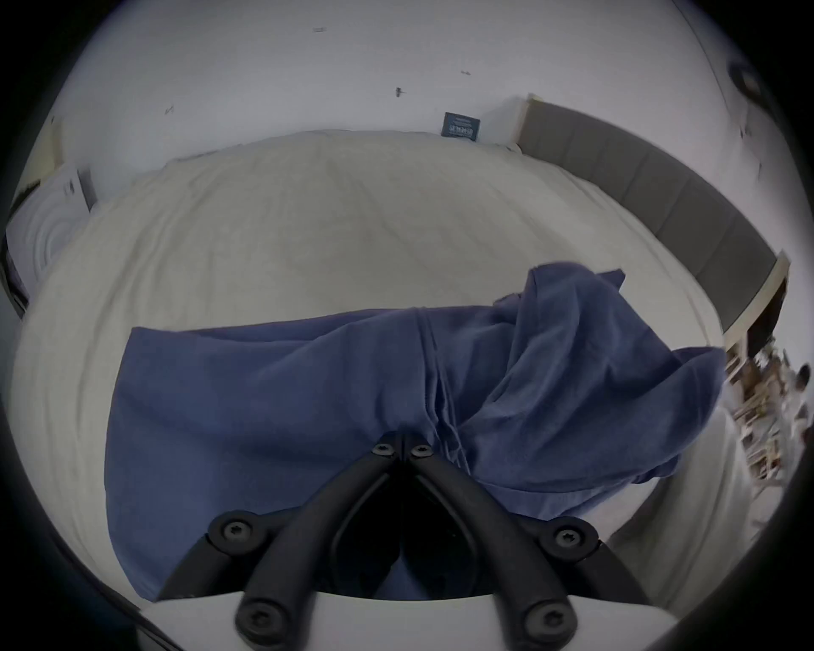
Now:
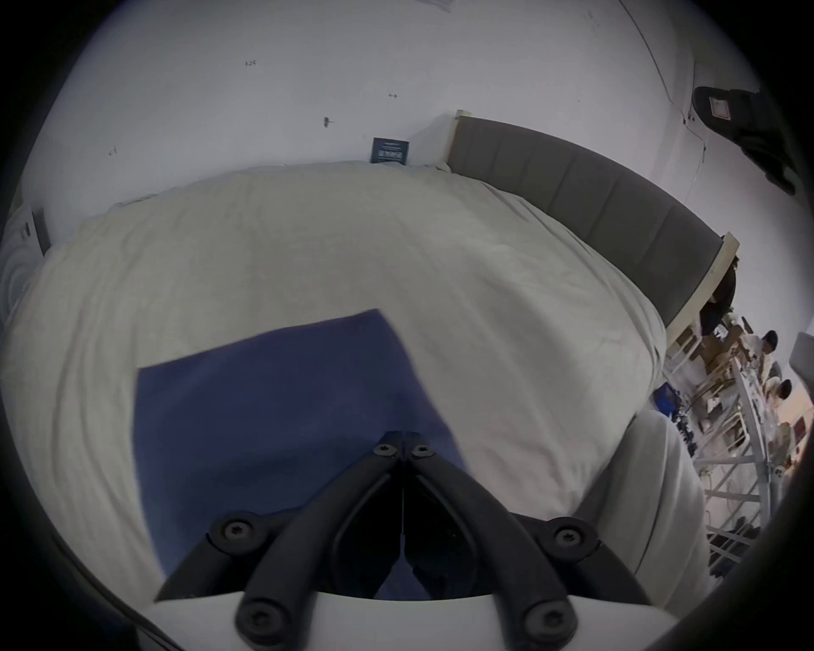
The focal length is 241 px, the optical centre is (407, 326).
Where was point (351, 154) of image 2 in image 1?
[422, 126]
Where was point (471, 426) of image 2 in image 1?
hidden
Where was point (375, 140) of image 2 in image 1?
[447, 115]
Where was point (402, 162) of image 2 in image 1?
[473, 139]
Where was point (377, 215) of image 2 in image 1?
[471, 180]
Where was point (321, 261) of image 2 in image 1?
[431, 211]
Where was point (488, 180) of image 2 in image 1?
[561, 165]
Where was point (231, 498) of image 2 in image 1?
[344, 452]
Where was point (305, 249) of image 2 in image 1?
[410, 198]
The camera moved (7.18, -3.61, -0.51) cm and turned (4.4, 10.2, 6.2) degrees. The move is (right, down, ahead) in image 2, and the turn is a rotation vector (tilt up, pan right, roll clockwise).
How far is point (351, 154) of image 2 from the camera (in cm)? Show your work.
In image 1: (422, 126)
Lens distortion: too large to triangulate
Estimated depth ≈ 86.5 cm
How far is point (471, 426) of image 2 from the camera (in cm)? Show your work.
In image 1: hidden, so can't triangulate
Estimated depth ≈ 18.8 cm
